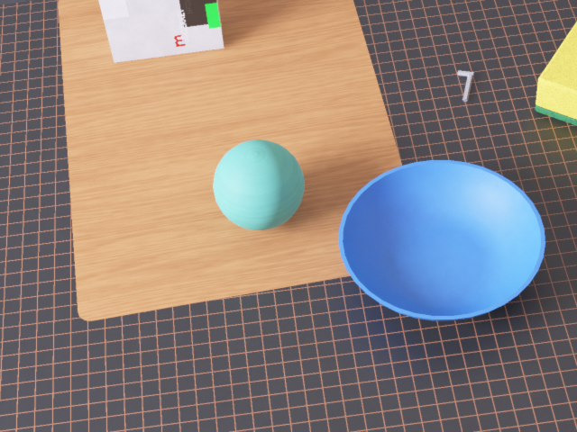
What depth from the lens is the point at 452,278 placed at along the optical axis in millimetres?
926

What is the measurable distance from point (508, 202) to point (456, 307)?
0.094m

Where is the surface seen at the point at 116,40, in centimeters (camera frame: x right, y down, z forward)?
(-14.7, -15.0, 108.8)

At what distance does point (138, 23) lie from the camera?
107.6 cm

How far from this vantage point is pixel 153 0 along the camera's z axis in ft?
3.475

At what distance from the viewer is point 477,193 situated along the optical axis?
0.956 metres

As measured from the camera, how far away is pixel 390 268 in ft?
3.071

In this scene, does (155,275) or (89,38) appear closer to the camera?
(155,275)

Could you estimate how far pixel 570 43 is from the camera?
1028mm

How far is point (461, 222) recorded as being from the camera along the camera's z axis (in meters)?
0.959

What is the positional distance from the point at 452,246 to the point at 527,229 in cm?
5.8

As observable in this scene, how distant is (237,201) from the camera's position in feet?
3.051

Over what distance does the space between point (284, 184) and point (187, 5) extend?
0.727ft

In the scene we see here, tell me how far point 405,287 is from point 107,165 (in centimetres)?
27.1

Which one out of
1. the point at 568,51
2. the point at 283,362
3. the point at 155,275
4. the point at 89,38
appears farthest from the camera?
the point at 89,38

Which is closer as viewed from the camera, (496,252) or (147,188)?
(496,252)

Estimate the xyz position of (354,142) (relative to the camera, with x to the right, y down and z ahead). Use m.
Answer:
(0.053, -0.059, 1.025)
